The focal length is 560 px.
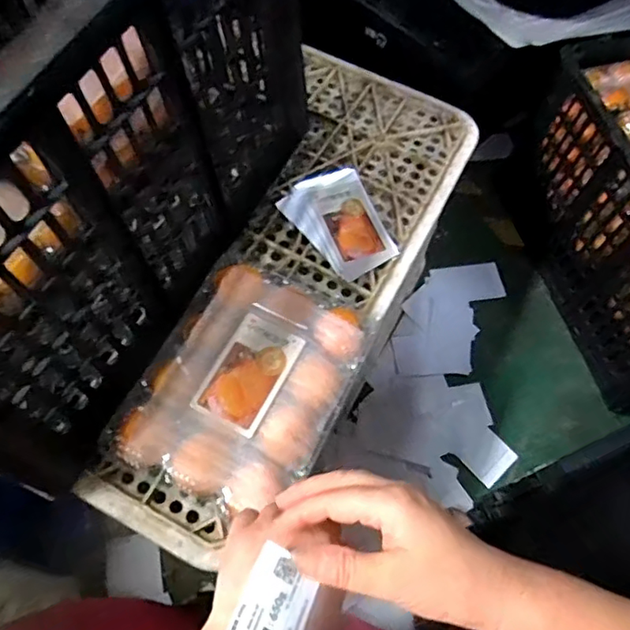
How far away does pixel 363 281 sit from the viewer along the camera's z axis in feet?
1.95

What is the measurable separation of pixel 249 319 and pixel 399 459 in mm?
416

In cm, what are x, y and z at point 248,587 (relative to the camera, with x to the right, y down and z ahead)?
(-3.7, 15.1, 31.0)

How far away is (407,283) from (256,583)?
2.232 ft

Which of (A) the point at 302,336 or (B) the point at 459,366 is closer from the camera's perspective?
(A) the point at 302,336

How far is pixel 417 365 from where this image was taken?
2.884 feet

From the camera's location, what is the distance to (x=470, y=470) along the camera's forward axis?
2.677 feet

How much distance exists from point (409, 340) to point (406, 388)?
7.8 centimetres

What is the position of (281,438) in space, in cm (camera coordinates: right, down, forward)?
(-2.8, 10.4, 46.8)

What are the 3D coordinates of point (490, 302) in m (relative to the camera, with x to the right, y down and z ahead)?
(0.292, -0.020, 0.927)

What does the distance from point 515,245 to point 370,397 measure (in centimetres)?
38.2

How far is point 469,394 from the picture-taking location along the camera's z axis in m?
0.86

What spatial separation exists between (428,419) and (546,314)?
0.923ft

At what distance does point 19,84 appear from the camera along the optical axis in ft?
0.94

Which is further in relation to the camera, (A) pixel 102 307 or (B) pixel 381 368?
(B) pixel 381 368

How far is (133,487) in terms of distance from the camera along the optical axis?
48.5cm

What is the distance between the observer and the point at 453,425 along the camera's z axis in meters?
0.84

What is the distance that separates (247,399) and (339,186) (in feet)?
0.91

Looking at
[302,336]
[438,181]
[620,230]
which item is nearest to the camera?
[302,336]

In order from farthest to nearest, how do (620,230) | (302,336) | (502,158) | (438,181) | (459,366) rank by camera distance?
(502,158)
(459,366)
(620,230)
(438,181)
(302,336)

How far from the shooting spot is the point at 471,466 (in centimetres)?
81.8

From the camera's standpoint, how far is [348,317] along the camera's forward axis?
518mm

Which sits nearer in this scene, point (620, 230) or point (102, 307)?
point (102, 307)
